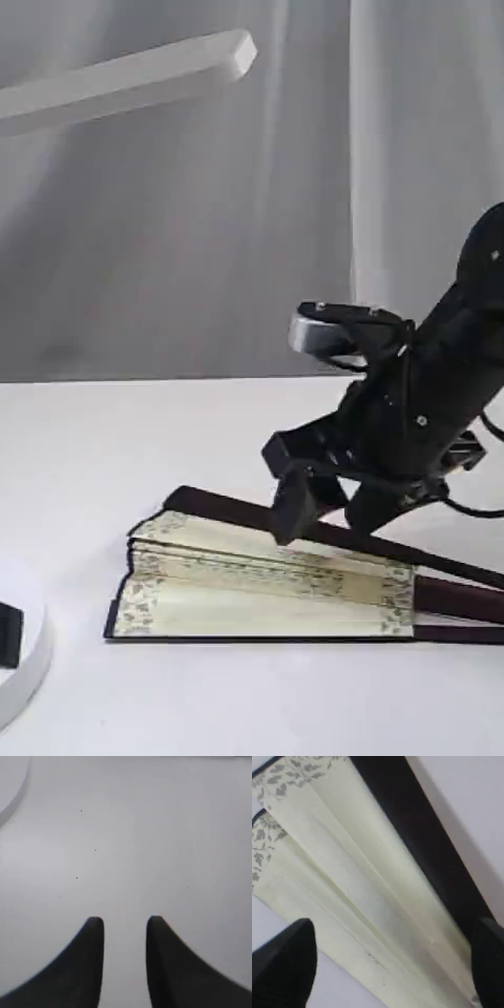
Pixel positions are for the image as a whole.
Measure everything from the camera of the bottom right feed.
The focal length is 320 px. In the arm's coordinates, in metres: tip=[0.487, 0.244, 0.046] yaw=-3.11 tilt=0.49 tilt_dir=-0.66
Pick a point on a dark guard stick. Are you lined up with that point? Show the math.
Dark guard stick: pixel (424, 847)
Where the gripper would land: (431, 915)
Gap right in the picture ≈ -0.004 m
Gap up in the picture ≈ 0.037 m
Picture right, in the arm's axes = (cos(yaw), sin(yaw)) = (cos(-3.11), sin(-3.11)) = (-1.000, -0.032)
Picture up, in the arm's axes = (-sin(yaw), cos(yaw)) = (0.032, -1.000)
Move = gap right × picture right + gap up × picture up = -0.004 × (-1.000, -0.032) + 0.037 × (0.032, -1.000) = (0.005, -0.037) m
Target = tip + move = (0.487, 0.244) + (0.005, -0.037) = (0.492, 0.207) m
Length of the move = √(0.005² + (-0.037)²) = 0.037 m
Lined up (within 0.02 m)? 0.037 ≥ 0.02, so no
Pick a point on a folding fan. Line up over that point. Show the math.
Folding fan: pixel (361, 878)
Where the gripper would land: (431, 915)
Gap right in the picture ≈ -0.042 m
Gap up in the picture ≈ 0.018 m
Picture right, in the arm's axes = (cos(yaw), sin(yaw)) = (cos(-3.11), sin(-3.11)) = (-1.000, -0.032)
Picture up, in the arm's axes = (-sin(yaw), cos(yaw)) = (0.032, -1.000)
Move = gap right × picture right + gap up × picture up = -0.042 × (-1.000, -0.032) + 0.018 × (0.032, -1.000) = (0.043, -0.017) m
Target = tip + move = (0.487, 0.244) + (0.043, -0.017) = (0.530, 0.227) m
Length of the move = √(0.043² + (-0.017)²) = 0.046 m
Lined up to begin with (within 0.02 m)? 0.046 ≥ 0.02, so no
